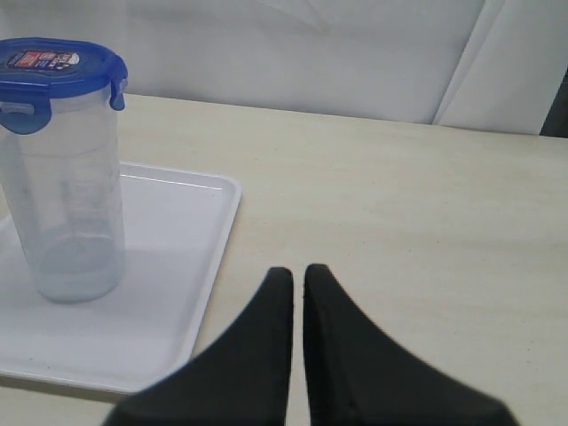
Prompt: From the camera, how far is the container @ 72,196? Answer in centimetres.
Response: around 29.4 cm

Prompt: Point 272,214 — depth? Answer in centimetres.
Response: around 47.5 cm

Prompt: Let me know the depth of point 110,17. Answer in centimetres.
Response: around 64.4 cm

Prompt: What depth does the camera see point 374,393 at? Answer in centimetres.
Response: around 5.8 cm

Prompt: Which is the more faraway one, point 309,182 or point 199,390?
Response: point 309,182

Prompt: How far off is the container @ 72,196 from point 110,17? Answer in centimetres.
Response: around 45.0 cm

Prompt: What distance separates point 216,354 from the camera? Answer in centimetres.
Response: around 7.2 cm

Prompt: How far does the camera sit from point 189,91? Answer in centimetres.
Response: around 70.9 cm

